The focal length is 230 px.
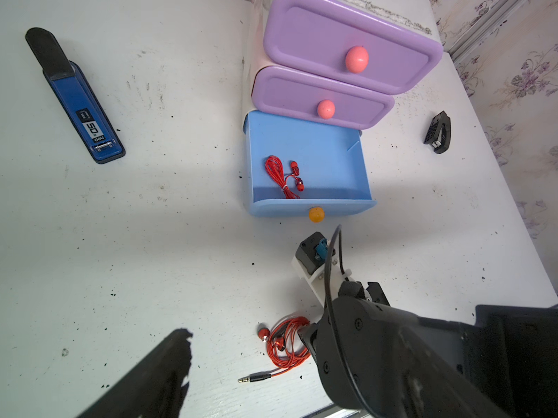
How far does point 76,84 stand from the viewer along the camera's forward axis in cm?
30.0

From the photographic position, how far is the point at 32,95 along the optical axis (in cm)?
32.7

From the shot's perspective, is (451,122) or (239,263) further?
(451,122)

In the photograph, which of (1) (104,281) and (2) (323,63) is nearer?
(2) (323,63)

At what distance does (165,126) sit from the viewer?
365 millimetres

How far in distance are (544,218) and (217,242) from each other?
0.825 meters

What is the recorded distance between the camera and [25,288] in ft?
0.882

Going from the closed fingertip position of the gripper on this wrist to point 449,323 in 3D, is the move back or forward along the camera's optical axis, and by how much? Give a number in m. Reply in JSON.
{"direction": "forward", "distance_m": 0.041}

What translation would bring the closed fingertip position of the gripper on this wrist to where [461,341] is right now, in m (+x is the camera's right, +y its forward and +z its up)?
(0.102, 0.037, -0.024)

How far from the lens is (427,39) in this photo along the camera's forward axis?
0.232m

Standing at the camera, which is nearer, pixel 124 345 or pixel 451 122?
pixel 124 345

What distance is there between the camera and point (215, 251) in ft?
1.088

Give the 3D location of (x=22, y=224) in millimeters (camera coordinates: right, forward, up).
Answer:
(-289, 284, -17)

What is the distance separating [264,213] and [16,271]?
27.9 centimetres

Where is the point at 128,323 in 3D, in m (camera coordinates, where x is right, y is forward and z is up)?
(-0.172, 0.284, -0.123)

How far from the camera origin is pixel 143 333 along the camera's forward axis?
0.284 meters

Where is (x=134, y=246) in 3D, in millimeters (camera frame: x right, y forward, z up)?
(-180, 307, -44)

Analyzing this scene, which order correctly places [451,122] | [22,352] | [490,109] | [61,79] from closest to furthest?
[22,352] < [61,79] < [451,122] < [490,109]

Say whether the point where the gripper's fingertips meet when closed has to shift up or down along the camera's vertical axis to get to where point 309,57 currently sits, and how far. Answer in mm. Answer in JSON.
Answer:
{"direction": "up", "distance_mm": 203}

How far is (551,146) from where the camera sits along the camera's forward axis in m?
0.558

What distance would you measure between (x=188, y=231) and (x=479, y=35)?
0.971 metres

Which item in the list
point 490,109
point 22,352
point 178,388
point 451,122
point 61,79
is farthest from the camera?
point 490,109

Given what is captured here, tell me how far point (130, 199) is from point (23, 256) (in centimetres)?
11.5

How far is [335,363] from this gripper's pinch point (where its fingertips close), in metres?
0.080

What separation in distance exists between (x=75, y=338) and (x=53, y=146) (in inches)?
8.72

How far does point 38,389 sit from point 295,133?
0.434 metres

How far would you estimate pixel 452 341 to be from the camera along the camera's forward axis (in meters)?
0.132
